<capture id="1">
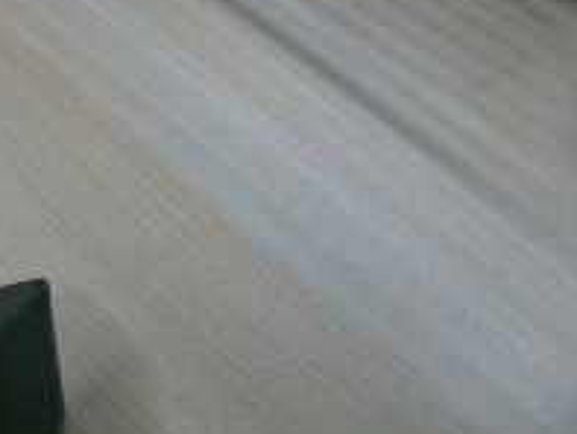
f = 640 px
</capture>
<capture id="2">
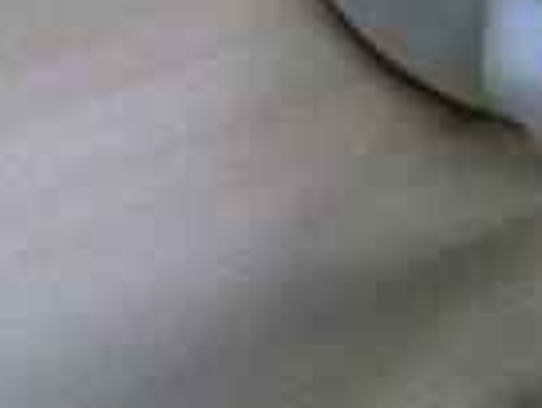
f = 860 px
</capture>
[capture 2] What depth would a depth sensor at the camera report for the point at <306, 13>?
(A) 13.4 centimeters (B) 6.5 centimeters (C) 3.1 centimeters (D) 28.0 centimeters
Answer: (A)
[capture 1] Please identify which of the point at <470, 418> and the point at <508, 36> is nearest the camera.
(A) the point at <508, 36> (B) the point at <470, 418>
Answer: (B)
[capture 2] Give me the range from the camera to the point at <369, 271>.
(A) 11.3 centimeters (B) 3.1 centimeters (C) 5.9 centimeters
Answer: (A)
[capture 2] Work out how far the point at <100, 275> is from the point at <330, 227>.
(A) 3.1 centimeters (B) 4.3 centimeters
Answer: (A)
